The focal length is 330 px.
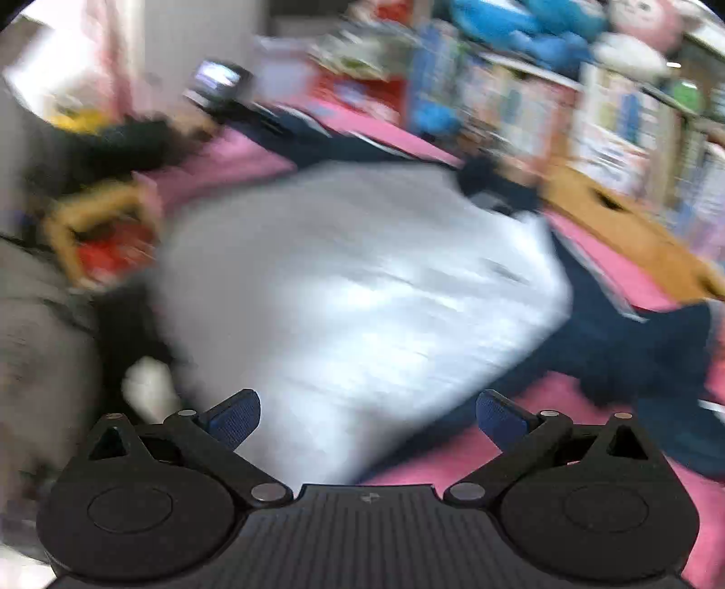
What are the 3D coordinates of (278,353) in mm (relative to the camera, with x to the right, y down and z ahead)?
(-71, 31, 255)

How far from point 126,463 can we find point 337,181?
1.504ft

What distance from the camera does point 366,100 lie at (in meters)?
0.76

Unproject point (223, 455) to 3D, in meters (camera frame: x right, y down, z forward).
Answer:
(-0.033, 0.032, 0.067)

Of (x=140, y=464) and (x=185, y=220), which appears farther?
(x=185, y=220)

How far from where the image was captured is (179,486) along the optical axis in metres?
0.05

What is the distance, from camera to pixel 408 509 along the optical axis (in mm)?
52

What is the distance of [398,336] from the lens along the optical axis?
28.1 centimetres

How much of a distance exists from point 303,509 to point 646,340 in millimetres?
433

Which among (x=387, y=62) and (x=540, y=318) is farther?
(x=387, y=62)

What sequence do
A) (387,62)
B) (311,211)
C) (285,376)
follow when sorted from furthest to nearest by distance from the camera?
(387,62) → (311,211) → (285,376)

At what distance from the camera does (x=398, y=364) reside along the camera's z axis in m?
0.26

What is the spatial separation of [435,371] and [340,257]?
0.503ft

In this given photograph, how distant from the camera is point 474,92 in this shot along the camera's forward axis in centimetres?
58.2

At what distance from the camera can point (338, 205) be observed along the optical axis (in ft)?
1.34

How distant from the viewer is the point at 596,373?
0.28 meters

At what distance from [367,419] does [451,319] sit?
0.13 metres

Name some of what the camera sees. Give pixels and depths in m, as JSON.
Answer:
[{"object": "navy garment", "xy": [635, 348], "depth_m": 0.302}, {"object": "cardboard box", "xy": [621, 227], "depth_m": 0.447}, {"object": "light grey-white garment panel", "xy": [354, 290], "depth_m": 0.312}]
